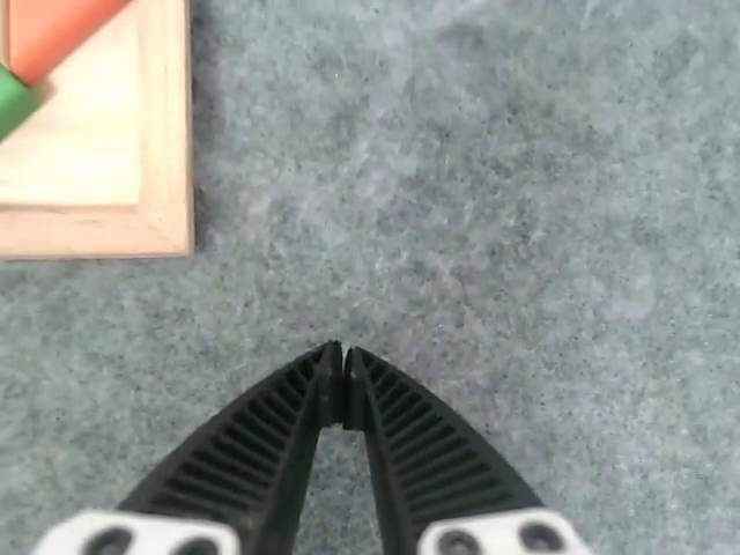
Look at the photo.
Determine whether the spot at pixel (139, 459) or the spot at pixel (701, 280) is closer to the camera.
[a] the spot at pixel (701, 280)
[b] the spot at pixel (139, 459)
[b]
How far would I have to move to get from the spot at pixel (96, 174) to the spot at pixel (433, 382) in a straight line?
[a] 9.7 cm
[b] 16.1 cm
[a]
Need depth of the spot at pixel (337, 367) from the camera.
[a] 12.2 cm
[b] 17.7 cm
[a]
